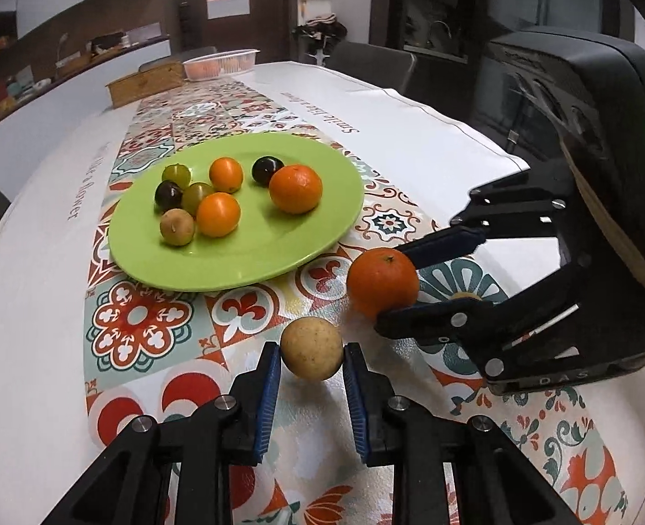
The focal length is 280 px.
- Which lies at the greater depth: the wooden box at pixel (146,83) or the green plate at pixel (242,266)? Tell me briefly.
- It would be the wooden box.
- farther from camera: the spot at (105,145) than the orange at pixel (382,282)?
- yes
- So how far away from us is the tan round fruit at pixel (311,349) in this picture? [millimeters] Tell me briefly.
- Approximately 109 millimetres.
